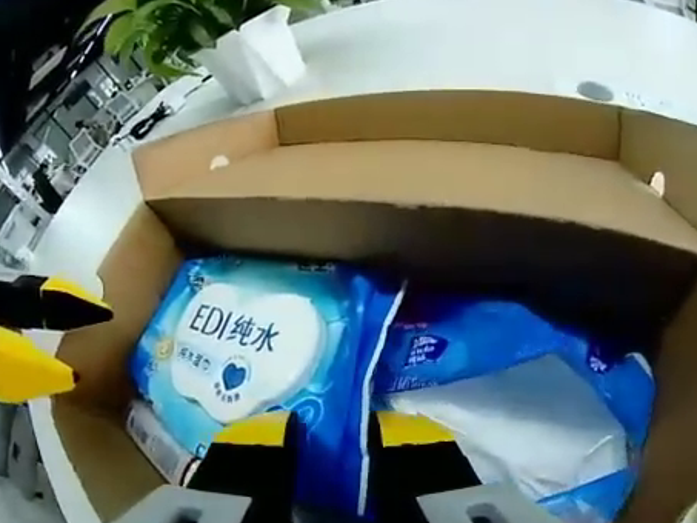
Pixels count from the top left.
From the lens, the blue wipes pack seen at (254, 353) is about 0.146 m away.
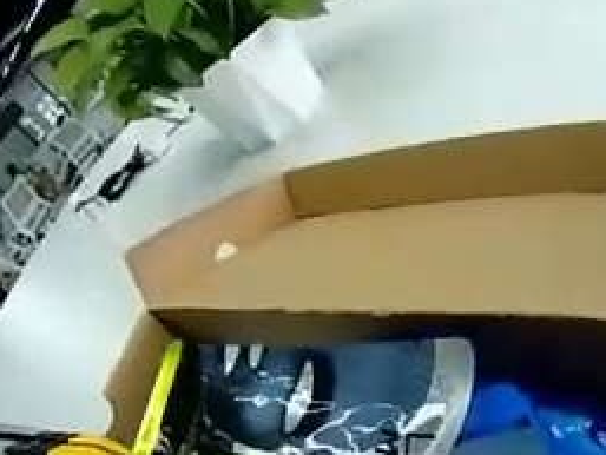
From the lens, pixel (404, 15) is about 0.682 m away.
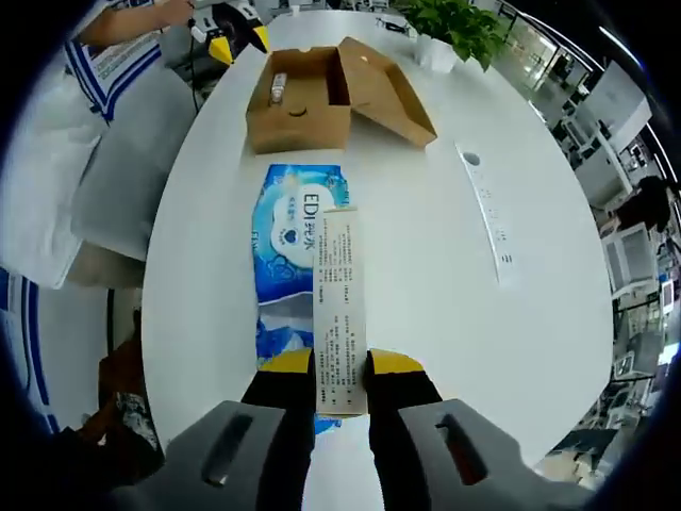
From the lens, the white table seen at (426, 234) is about 0.308 m away.
